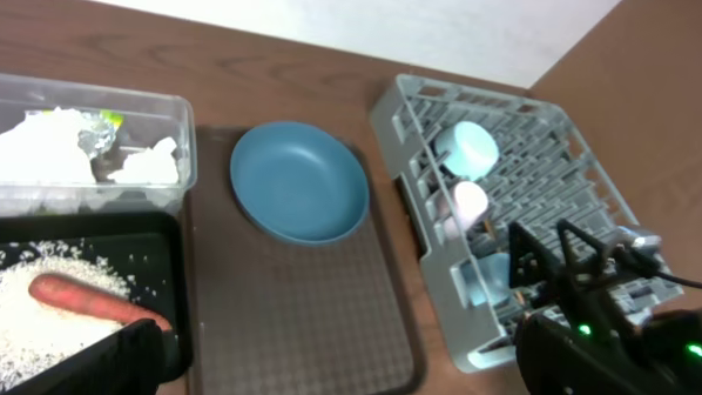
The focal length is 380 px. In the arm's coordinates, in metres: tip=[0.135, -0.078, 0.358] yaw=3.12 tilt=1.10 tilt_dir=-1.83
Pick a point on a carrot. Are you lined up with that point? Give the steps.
Carrot: pixel (56, 289)
Where the gripper would land if lowered vertically: below the picture
Error right in the picture ≈ -0.139 m
Error up in the picture ≈ 0.107 m
Picture right, in the arm's axes = (cos(yaw), sin(yaw)) = (cos(3.12), sin(3.12)) = (-1.000, 0.022)
Picture up, in the arm's axes = (-sin(yaw), cos(yaw)) = (-0.022, -1.000)
Move = error right × picture right + error up × picture up = -0.139 × (-1.000, 0.022) + 0.107 × (-0.022, -1.000) = (0.137, -0.110) m
Goal = tip + move = (0.135, -0.078) + (0.137, -0.110) = (0.272, -0.188) m
Length of the move = √(0.137² + (-0.110)²) = 0.176 m
Lined up (within 0.02 m)? 0.176 ≥ 0.02, so no
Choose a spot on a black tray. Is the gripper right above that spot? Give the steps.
Black tray: pixel (121, 235)
Where the gripper would land if lowered vertically: below the picture
Error right in the picture ≈ -0.107 m
Error up in the picture ≈ 0.189 m
Picture right, in the arm's axes = (cos(yaw), sin(yaw)) = (cos(3.12), sin(3.12)) = (-1.000, 0.022)
Picture up, in the arm's axes = (-sin(yaw), cos(yaw)) = (-0.022, -1.000)
Move = error right × picture right + error up × picture up = -0.107 × (-1.000, 0.022) + 0.189 × (-0.022, -1.000) = (0.103, -0.191) m
Goal = tip + move = (0.135, -0.078) + (0.103, -0.191) = (0.238, -0.269) m
Length of the move = √(0.103² + (-0.191)²) = 0.217 m
Lined up (within 0.02 m)? 0.217 ≥ 0.02, so no
